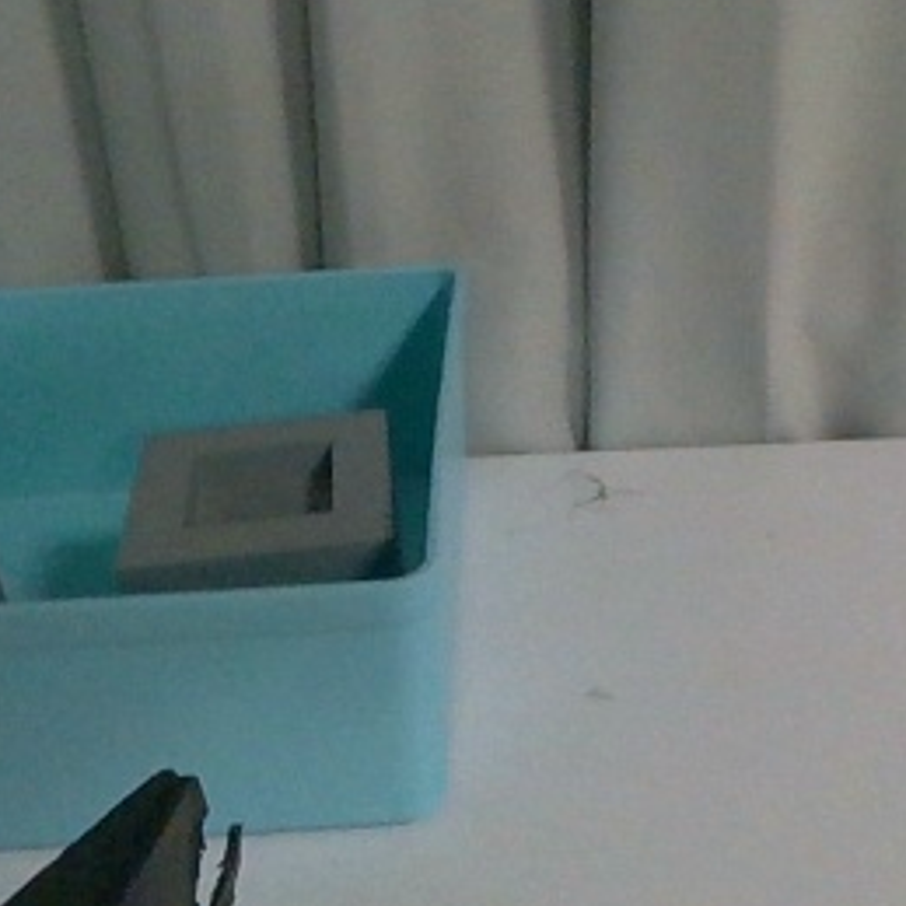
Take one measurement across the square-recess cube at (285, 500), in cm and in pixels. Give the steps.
Actual span ≈ 8.8 cm
Endpoints: (129, 514), (390, 492)
Span in pixels = √((390 − 129)² + (514 − 492)²) = 262 px
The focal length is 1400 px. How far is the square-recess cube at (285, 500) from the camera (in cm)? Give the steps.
Depth = focal length × actual span / span in pixels = 1400 × 8.8 / 262 = 47.0 cm
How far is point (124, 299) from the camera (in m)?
0.59
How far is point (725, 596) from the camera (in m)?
0.56
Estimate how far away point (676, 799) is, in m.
0.47
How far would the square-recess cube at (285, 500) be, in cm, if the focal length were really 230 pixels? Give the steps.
Depth = focal length × actual span / span in pixels = 230 × 8.8 / 262 = 7.7 cm
